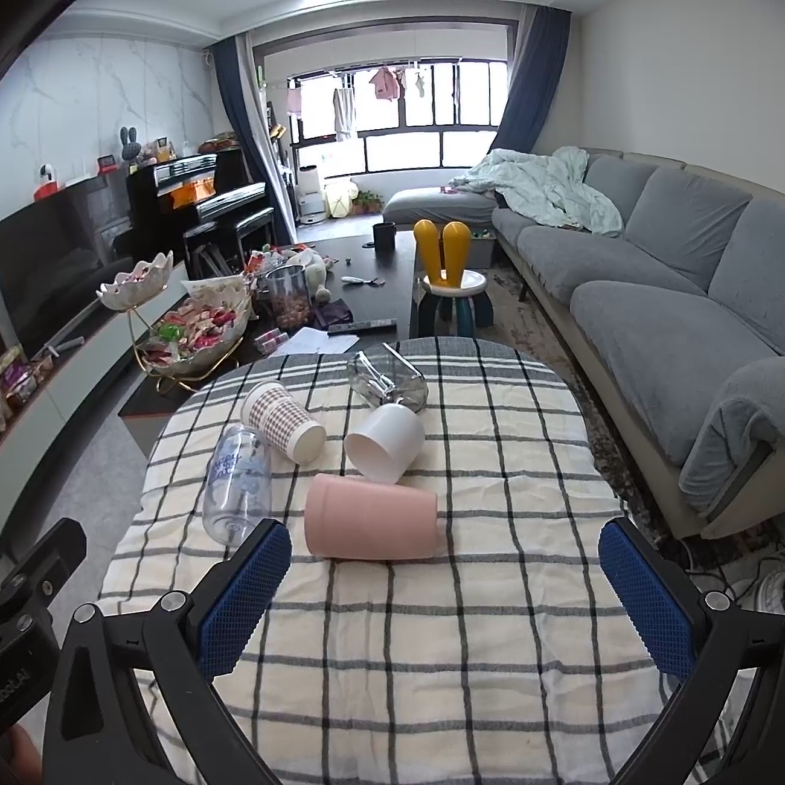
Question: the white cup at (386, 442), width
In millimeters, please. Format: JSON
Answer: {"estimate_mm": 85}

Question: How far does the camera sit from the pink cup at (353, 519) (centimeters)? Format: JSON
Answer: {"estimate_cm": 28.1}

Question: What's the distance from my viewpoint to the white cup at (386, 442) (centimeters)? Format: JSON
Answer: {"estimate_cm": 34.7}

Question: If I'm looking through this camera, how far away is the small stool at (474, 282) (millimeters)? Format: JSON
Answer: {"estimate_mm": 1425}

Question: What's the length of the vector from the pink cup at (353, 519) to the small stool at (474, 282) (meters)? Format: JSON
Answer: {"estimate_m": 1.313}

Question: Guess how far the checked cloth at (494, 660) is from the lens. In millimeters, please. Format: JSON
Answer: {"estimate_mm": 245}

